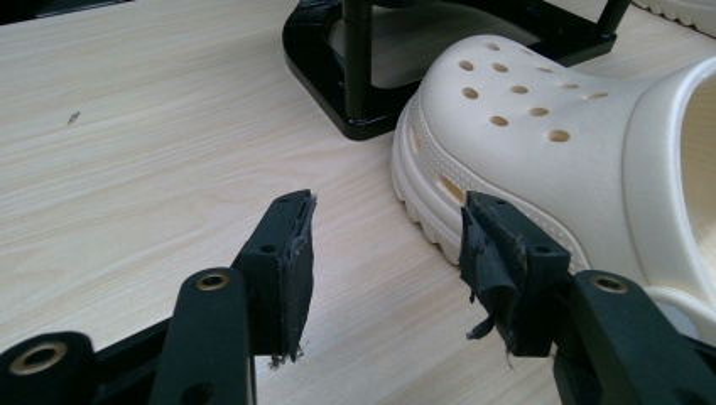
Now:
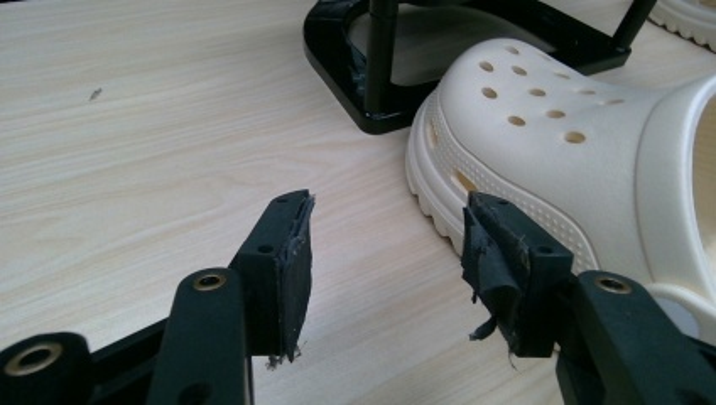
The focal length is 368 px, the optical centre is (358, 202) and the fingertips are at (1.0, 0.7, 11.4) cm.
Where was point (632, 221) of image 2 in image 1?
[622, 222]
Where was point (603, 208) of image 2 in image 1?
[592, 209]
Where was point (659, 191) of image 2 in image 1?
[648, 190]
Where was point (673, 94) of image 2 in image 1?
[657, 85]
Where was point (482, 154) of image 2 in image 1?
[465, 157]
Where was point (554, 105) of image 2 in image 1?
[537, 102]
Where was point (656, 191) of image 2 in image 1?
[645, 190]
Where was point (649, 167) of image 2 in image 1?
[636, 165]
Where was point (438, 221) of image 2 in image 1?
[426, 228]
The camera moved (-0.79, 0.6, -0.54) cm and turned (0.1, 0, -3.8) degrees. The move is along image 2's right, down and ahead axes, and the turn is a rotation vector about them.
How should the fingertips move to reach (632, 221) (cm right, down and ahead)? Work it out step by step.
Same point in image 1: (622, 222)
Lens distortion: small
Corrected for the turn = (622, 222) rotated by (-0.1, 0, 3.8) degrees = (620, 240)
Parallax in y = 240 - 221 = 19 px
Pixels from centre = 240 - 202 = 38 px
Depth = (focal length * move down - pixels from centre * move ahead) / parallax = (368 * 0.6 - 38 * (-0.54)) / 19 = (220.8 - (-20.52)) / 19 = 241.32 / 19 = 12.7 cm
Right of the camera ≈ 9.6 cm
Down from the camera ≈ 0.7 cm
From the fingertips = (right, down, depth) - fingertips = (9.6, 0.7, 12.7) - (1.0, 0.7, 11.4) = (8.6, 0.0, 1.3) cm
Between the fingers? no
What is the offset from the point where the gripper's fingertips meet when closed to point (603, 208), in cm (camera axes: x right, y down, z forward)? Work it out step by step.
Same point in image 1: (592, 209)
Lens distortion: small
Corrected for the turn = (592, 209) rotated by (-0.1, 0, 3.8) degrees = (591, 225)
Parallax in y = 225 - 208 = 17 px
Pixels from centre = 225 - 202 = 23 px
Depth = (focal length * move down - pixels from centre * move ahead) / parallax = (368 * 0.6 - 23 * (-0.54)) / 17 = (220.8 - (-12.42)) / 17 = 233.22 / 17 = 13.7 cm
Right of the camera = (x - centre x) * depth / focal length = (603 - 358) * 13.7 / 368 = 9.1 cm
Down from the camera = (y - centre y) * depth / focal length = (208 - 202) * 13.7 / 368 = 0.2 cm
From the fingertips = (right, down, depth) - fingertips = (9.1, 0.2, 13.7) - (1.0, 0.7, 11.4) = (8.1, -0.5, 2.3) cm
Between the fingers? no
